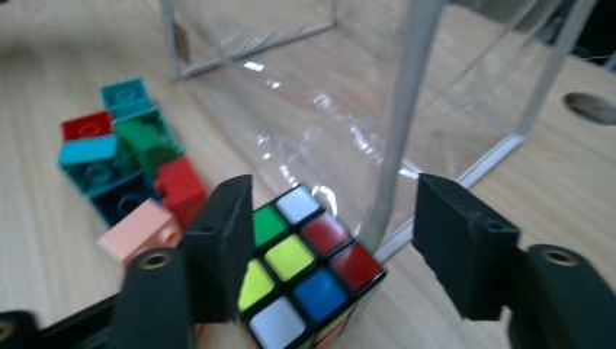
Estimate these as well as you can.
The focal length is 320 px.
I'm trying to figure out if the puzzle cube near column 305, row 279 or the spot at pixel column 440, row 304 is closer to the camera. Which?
The puzzle cube near column 305, row 279.
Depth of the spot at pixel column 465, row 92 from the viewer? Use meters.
Approximately 0.302 m.
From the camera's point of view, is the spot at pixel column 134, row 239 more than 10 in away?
No.
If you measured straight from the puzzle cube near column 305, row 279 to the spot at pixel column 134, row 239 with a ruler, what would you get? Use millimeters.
Approximately 91 mm.
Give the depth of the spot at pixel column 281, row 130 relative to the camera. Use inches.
Approximately 10.1 in.
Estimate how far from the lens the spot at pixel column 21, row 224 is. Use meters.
Approximately 0.193 m.
